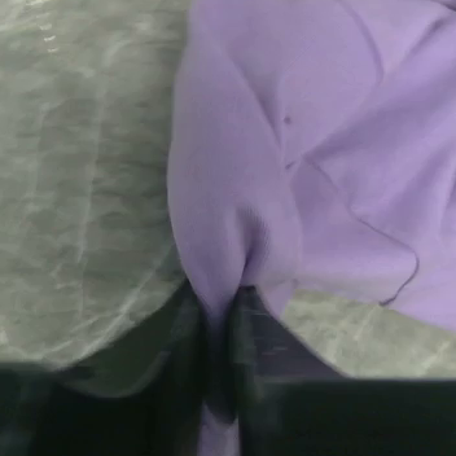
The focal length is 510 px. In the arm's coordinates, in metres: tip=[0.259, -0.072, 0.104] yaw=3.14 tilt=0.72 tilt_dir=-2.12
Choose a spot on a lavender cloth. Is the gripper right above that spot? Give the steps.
Lavender cloth: at (417, 131)
Spot straight below the gripper: (221, 279)
Gap right in the picture ≈ 0.128 m
Gap up in the picture ≈ 0.032 m
Picture right, in the arm's axes = (cos(yaw), sin(yaw)) = (cos(3.14), sin(3.14)) = (-1.000, 0.002)
Picture up, in the arm's axes = (-sin(yaw), cos(yaw)) = (-0.002, -1.000)
Move = gap right × picture right + gap up × picture up = 0.128 × (-1.000, 0.002) + 0.032 × (-0.002, -1.000) = (-0.128, -0.032) m
New position = tip + move = (0.259, -0.072) + (-0.128, -0.032) = (0.131, -0.104) m
Distance to move = √((-0.128)² + (-0.032)²) = 0.132 m
Lined up (within 0.02 m)? 0.132 ≥ 0.02, so no
